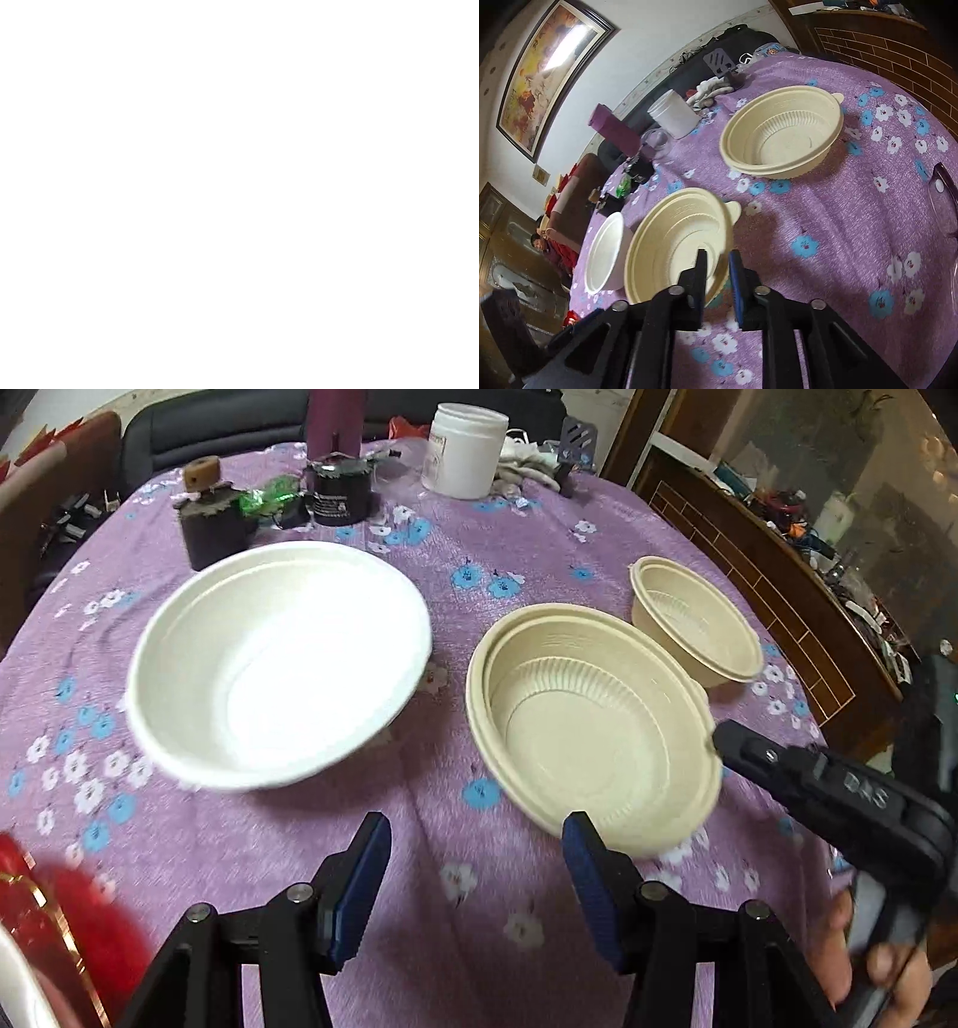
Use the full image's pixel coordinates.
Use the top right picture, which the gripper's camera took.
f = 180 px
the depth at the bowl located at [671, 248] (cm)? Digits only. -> 21.2
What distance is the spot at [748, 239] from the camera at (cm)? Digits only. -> 18.1
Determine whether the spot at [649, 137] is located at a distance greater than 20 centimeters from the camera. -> yes
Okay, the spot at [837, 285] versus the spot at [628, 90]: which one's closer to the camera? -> spot at [837, 285]
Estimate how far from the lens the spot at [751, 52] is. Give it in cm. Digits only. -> 96.9
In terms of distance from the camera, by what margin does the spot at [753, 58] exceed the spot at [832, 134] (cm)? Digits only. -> 72.1
